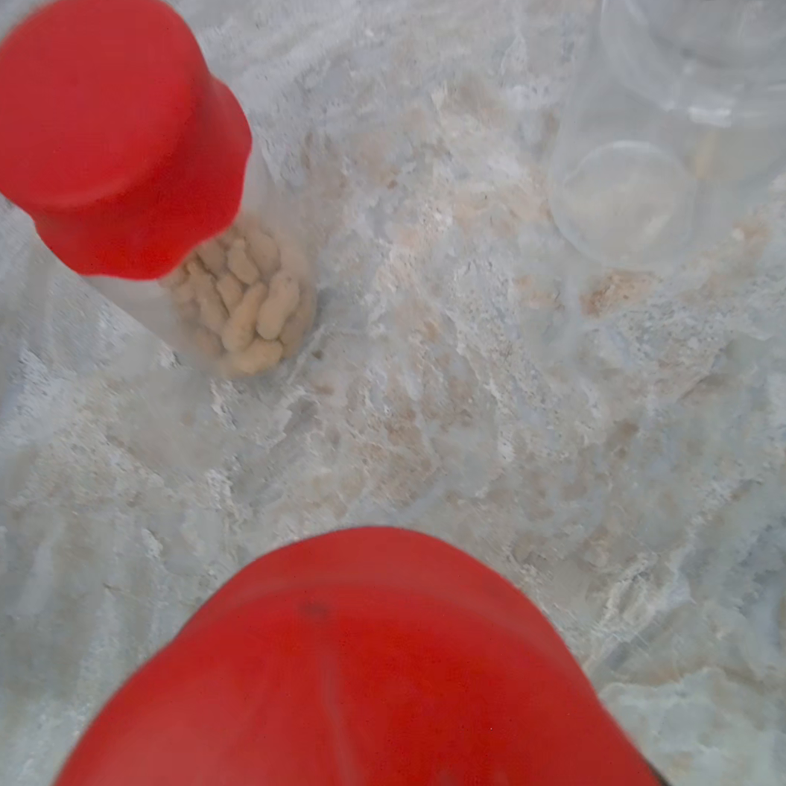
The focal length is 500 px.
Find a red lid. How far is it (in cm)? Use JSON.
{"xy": [109, 130], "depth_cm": 13.2}
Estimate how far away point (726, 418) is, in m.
0.221
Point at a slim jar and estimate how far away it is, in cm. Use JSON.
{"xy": [701, 127], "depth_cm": 15.5}
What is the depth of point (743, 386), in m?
0.223
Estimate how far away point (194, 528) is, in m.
0.240
